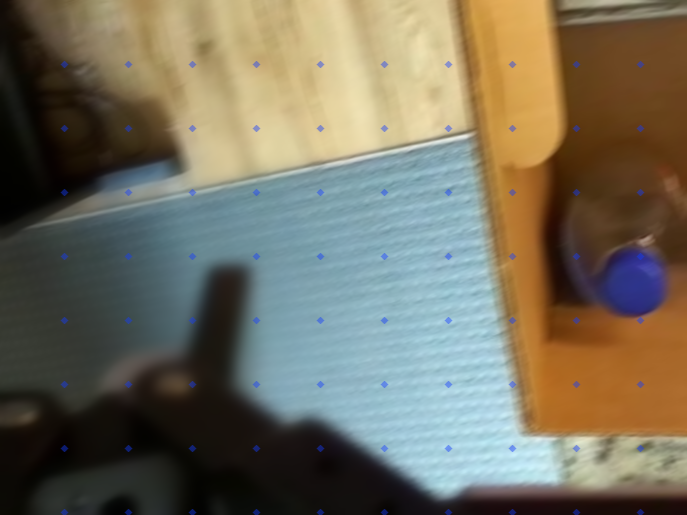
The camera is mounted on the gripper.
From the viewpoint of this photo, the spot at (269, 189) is 1.6 m away.
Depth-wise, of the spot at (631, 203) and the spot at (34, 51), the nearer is the spot at (631, 203).
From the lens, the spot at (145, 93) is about 1.6 m away.
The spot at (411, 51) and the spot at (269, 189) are 0.4 m apart.
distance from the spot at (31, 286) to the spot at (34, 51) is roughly 0.5 m
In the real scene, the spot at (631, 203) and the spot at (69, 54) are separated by 1.4 m, point to point.
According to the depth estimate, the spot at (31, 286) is 1.8 m from the camera.
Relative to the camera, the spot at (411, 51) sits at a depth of 1.5 m.
